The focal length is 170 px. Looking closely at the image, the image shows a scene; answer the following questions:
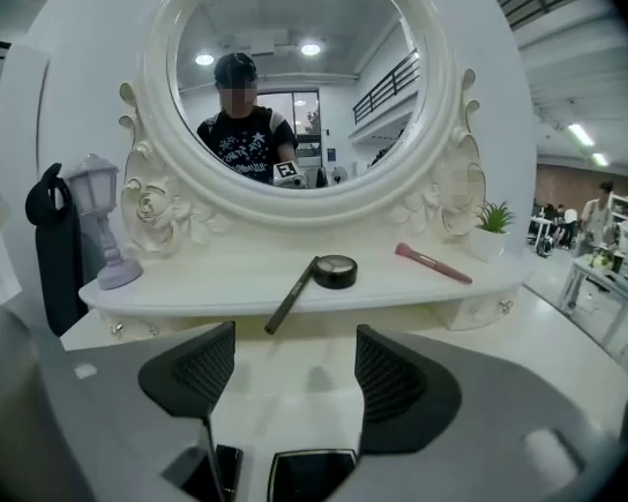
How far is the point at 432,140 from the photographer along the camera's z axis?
204 millimetres

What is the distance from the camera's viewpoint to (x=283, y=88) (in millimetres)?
3186

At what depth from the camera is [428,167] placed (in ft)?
0.72

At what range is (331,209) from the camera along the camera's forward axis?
0.23 meters

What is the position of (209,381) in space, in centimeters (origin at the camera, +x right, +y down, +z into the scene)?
(-4.5, 6.0, 6.1)

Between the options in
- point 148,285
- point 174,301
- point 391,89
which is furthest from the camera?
point 391,89

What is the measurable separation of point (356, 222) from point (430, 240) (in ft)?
0.46

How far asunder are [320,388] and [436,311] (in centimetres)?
20.9

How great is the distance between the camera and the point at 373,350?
7.9 cm

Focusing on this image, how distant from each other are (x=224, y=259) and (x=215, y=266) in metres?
0.02

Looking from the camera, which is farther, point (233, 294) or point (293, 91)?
point (293, 91)

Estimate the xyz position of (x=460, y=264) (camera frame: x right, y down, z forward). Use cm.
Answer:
(21.0, 2.2, 21.4)

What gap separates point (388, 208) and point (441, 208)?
0.330ft

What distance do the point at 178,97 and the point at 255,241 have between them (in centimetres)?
28.2

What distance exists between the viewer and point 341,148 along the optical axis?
3.79 m

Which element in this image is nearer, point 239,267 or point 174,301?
point 174,301

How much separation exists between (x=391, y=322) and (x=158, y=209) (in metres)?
0.39

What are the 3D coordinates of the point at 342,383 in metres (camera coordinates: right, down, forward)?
(0.033, 0.145, 0.167)

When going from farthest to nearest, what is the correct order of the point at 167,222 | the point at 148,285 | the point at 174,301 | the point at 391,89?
1. the point at 391,89
2. the point at 167,222
3. the point at 148,285
4. the point at 174,301

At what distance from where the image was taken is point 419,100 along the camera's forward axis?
0.714 feet

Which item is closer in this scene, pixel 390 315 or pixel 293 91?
pixel 390 315

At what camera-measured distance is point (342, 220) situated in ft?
0.80

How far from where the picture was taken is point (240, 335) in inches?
8.88
